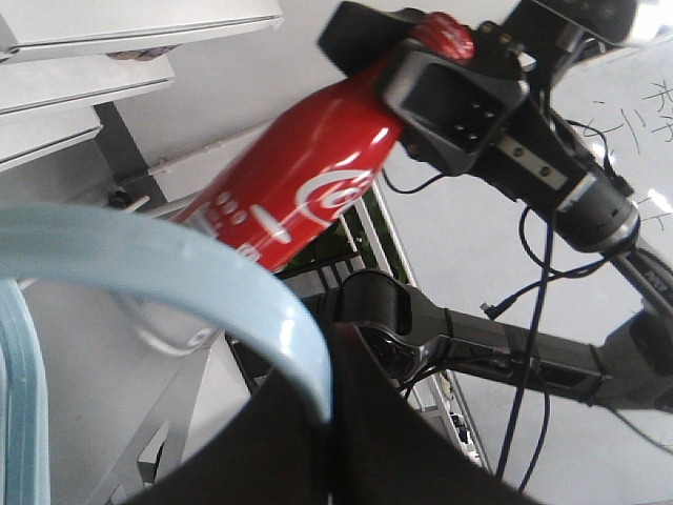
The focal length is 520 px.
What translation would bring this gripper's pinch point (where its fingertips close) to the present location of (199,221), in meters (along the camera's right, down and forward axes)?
(-0.053, -0.034, 0.100)

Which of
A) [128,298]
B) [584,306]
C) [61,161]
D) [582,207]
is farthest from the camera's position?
[61,161]

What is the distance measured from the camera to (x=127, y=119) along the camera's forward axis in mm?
1502

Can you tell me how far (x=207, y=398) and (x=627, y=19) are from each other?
412 mm

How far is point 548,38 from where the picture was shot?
317mm

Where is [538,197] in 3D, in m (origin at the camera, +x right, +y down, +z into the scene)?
(0.153, -0.023, 0.368)

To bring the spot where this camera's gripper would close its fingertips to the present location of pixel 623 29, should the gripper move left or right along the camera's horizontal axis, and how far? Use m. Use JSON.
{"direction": "right", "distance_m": 0.169}

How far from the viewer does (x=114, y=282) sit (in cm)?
7.6

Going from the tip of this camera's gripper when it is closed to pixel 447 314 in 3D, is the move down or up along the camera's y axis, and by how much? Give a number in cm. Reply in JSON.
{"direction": "down", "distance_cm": 5.0}

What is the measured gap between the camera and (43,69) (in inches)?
33.59

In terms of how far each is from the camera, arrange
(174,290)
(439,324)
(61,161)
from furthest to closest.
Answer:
(61,161)
(439,324)
(174,290)

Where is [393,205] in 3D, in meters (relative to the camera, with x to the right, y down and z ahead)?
(0.159, -0.055, 1.149)

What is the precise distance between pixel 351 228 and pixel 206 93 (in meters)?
0.56

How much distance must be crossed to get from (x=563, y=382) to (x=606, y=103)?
709mm

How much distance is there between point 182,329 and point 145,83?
1.05 meters

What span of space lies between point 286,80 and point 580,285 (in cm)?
88.3

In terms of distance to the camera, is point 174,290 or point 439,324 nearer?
point 174,290

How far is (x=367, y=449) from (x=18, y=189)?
1368 mm

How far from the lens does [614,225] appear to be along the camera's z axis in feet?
1.25

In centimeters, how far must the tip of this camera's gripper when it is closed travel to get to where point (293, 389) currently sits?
3.6

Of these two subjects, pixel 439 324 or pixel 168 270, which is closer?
pixel 168 270

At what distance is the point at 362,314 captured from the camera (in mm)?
451

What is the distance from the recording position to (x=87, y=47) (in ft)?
1.60

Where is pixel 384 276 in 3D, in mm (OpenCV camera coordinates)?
(61, 45, 507)

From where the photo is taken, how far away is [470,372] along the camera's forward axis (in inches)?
19.44

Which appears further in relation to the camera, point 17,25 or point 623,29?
point 17,25

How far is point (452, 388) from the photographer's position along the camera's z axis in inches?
51.16
